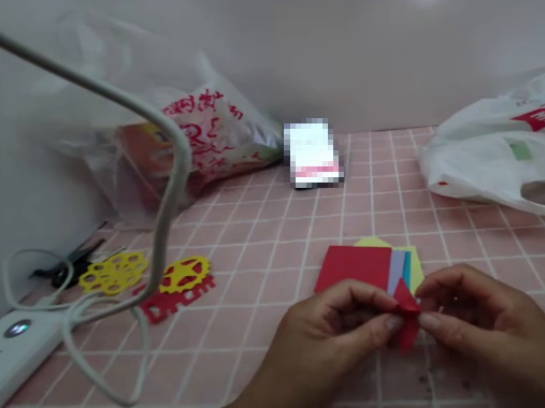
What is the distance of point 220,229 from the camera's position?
502 millimetres

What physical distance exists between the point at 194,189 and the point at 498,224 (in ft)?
1.423

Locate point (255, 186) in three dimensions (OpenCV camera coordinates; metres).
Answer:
(-0.024, -0.040, 0.573)

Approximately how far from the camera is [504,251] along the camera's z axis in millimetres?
328

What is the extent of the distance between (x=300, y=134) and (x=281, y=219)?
20.8cm

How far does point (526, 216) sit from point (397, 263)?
177 mm

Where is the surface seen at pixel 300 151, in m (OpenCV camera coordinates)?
(0.045, -0.112, 0.540)

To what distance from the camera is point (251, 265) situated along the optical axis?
429mm

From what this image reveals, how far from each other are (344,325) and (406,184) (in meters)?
0.272

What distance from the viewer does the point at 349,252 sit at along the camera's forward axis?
383mm

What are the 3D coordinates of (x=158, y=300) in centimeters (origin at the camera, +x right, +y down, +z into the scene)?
(-11.3, 13.1, 43.3)

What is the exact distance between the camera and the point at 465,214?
0.380m

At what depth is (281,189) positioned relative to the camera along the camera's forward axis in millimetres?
538

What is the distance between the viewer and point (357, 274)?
0.358 metres

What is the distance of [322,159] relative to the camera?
51.3 centimetres

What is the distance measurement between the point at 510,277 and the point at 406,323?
142mm

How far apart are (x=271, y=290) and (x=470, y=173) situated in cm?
26.4

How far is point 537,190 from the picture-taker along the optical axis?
14.03 inches
